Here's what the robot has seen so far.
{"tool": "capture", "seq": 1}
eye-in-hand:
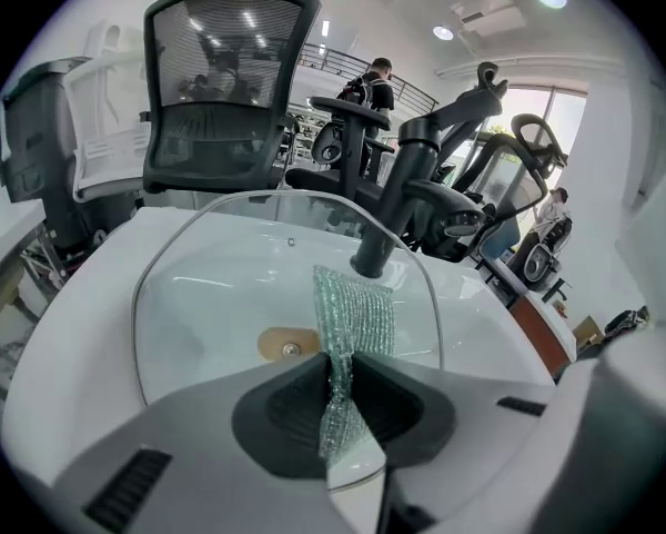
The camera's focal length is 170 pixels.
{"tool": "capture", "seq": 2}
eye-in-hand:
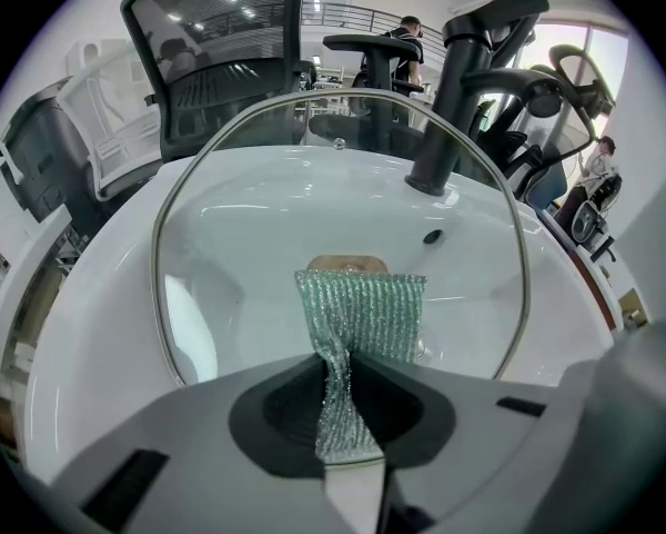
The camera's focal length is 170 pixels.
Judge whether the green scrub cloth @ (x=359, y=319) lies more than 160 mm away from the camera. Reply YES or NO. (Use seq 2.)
NO
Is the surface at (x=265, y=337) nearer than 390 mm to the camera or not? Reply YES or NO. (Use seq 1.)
YES
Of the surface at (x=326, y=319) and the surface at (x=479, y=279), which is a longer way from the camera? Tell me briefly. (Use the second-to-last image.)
The surface at (x=479, y=279), I'd say.
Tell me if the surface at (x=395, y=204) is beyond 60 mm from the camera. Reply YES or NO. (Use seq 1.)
YES
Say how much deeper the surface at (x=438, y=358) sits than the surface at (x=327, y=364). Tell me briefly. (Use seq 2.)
Looks like 67 mm.
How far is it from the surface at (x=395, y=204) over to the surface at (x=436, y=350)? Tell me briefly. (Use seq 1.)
It's about 274 mm.
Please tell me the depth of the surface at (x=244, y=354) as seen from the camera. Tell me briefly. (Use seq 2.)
148 mm.
